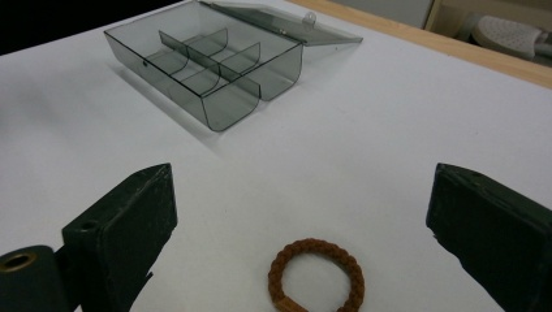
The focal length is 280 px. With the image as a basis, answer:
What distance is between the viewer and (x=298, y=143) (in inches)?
9.51

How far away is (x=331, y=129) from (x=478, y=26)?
1754 mm

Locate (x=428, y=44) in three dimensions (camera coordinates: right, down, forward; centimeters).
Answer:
(21.4, -15.5, 39.2)

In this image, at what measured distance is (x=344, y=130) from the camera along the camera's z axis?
0.823 feet

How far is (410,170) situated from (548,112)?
161 millimetres

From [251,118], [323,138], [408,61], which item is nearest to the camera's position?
[323,138]

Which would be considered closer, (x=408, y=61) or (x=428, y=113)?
(x=428, y=113)

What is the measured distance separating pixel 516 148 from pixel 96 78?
1.380 feet

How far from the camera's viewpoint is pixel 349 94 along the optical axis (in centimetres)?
28.8

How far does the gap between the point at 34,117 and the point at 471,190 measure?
1.165 feet

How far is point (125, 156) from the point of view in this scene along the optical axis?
0.237 metres

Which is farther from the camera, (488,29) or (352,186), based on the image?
(488,29)

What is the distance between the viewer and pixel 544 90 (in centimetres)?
28.2

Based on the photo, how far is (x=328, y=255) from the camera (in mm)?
172

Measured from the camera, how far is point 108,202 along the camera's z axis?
0.222ft

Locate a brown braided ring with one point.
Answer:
[317, 273]

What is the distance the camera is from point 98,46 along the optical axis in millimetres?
378

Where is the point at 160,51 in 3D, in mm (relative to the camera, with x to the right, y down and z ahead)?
(-146, -133, 358)
